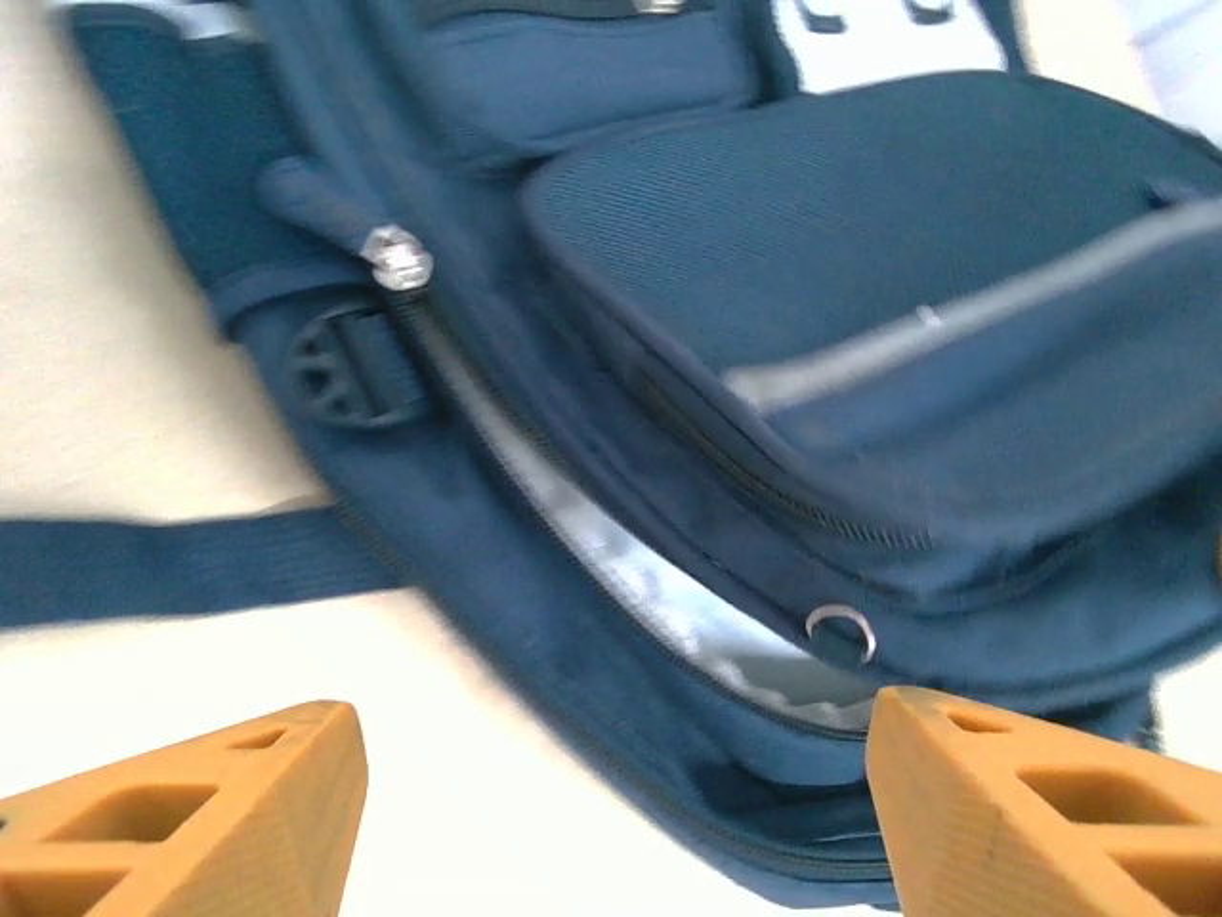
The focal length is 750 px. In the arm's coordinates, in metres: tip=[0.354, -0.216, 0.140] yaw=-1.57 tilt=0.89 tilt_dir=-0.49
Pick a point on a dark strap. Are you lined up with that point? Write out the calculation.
Dark strap: at (65, 572)
Going straight down, the gripper lands at: (383, 709)
Gap right in the image ≈ -0.075 m
Gap up in the image ≈ 0.031 m
Image right, in the arm's axes = (cos(yaw), sin(yaw)) = (cos(-1.57), sin(-1.57)) = (0.001, -1.000)
Image up, in the arm's axes = (-sin(yaw), cos(yaw)) = (1.000, 0.001)
Move = gap right · image right + gap up · image up = -0.075 · (0.001, -1.000) + 0.031 · (1.000, 0.001) = (0.031, 0.075) m
New position = tip + move = (0.354, -0.216) + (0.031, 0.075) = (0.385, -0.141) m
Length of the move = √(0.031² + 0.075²) = 0.081 m
Lined up (within 0.02 m)? 0.081 ≥ 0.02, so no
